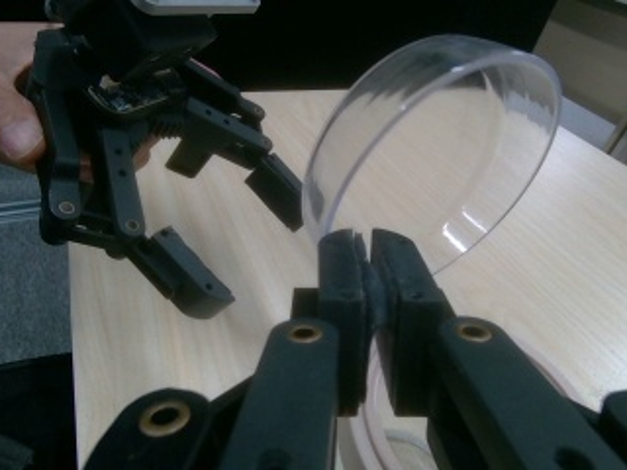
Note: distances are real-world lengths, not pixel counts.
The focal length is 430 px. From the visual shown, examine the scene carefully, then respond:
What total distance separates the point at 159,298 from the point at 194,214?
0.083 metres

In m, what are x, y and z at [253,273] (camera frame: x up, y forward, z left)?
(-0.025, 0.285, 0.040)

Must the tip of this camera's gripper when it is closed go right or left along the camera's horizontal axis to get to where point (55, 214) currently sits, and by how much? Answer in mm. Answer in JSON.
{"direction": "left", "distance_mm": 99}

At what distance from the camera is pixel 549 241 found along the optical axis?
36.1cm

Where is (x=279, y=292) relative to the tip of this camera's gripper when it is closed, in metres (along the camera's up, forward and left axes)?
(-0.031, 0.163, 0.033)

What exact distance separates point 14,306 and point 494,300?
1124 mm

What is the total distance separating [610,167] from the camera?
49.3 centimetres

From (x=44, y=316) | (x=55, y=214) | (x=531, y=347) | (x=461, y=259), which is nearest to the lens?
(x=55, y=214)

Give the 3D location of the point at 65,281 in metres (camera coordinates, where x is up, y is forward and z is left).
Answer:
(-0.119, 1.105, 0.637)

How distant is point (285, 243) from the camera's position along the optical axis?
1.024ft

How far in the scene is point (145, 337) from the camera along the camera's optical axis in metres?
0.237

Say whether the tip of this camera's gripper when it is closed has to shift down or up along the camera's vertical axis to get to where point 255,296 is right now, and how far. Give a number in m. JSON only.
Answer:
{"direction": "down", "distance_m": 0.032}

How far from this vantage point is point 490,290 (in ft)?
0.999

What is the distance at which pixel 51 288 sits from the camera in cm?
108.3

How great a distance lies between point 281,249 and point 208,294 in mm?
145

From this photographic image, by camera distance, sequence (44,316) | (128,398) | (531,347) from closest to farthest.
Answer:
(128,398), (531,347), (44,316)

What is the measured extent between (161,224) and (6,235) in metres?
1.164

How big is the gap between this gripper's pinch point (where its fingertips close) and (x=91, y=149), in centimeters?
12.3

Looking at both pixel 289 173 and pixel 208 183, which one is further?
pixel 208 183

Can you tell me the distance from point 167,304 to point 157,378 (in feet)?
0.164

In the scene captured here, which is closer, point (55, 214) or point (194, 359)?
point (55, 214)

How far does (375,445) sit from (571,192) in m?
0.418

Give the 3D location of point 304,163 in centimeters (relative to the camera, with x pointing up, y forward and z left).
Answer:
(6.7, 39.8, 0.8)

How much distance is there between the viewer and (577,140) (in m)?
0.544

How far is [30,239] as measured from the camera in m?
1.200

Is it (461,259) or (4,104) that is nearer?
(4,104)

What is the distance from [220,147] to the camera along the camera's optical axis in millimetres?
220
